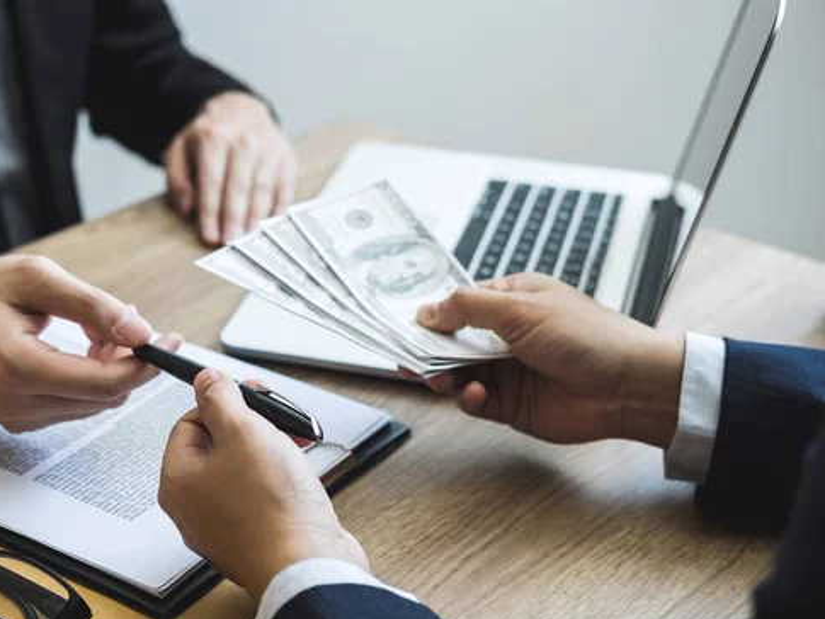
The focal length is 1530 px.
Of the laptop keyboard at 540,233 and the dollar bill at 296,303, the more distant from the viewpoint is the laptop keyboard.
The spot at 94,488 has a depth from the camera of 34.5 inches.
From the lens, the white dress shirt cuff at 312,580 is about 29.8 inches away.
